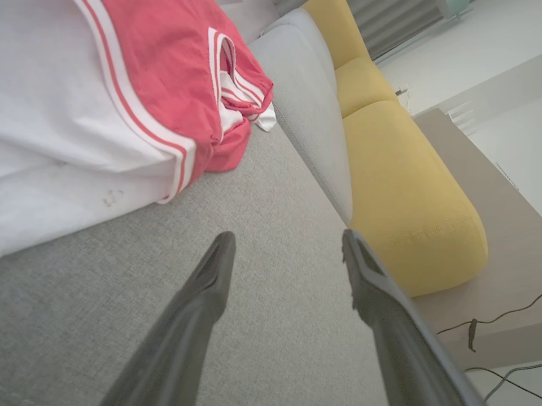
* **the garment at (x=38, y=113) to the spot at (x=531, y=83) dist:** 242 cm.
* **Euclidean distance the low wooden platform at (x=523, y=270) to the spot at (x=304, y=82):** 91 cm.
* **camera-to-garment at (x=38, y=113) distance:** 13 cm.
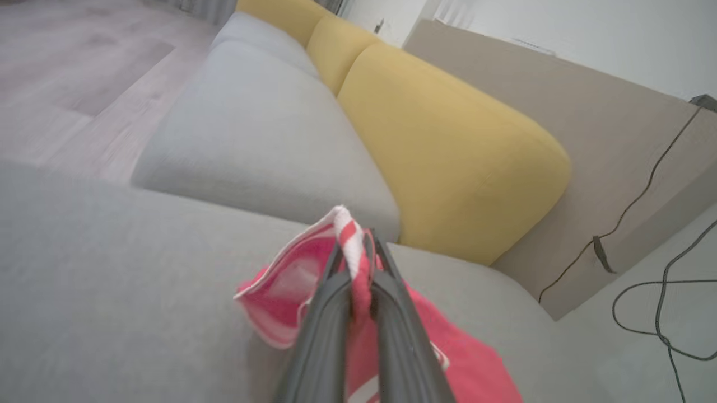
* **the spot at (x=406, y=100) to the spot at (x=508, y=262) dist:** 60 cm.
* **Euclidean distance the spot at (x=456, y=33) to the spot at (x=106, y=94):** 151 cm.
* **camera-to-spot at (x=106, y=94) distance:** 101 cm.
